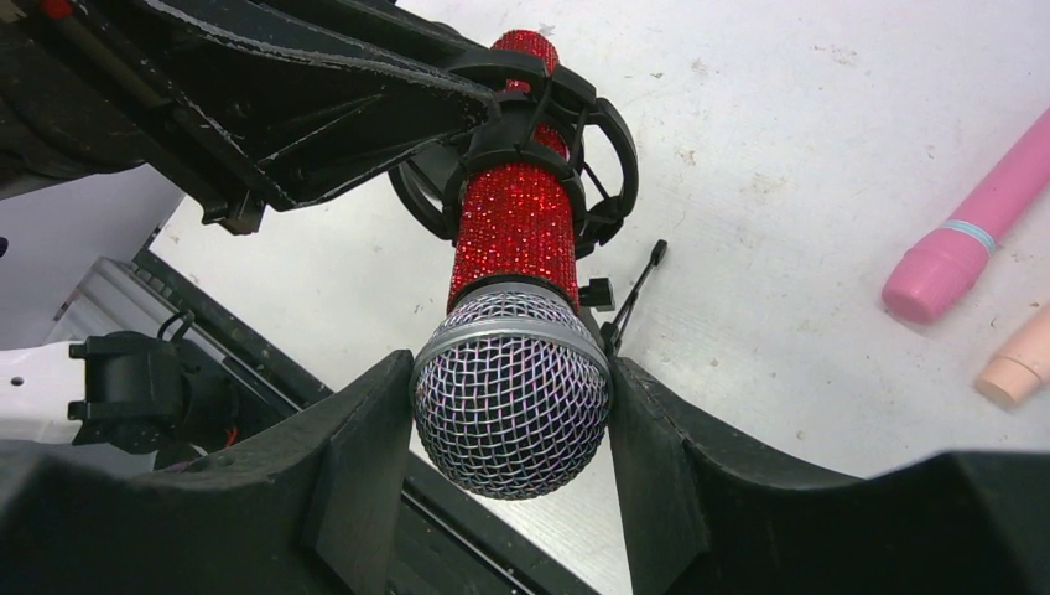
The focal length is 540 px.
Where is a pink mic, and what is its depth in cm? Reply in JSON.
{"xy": [935, 275], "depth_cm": 36.2}
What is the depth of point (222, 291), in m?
0.590
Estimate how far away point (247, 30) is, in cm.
14.3
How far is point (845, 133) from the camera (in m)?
0.449
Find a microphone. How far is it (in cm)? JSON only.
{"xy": [511, 383], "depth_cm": 11.7}
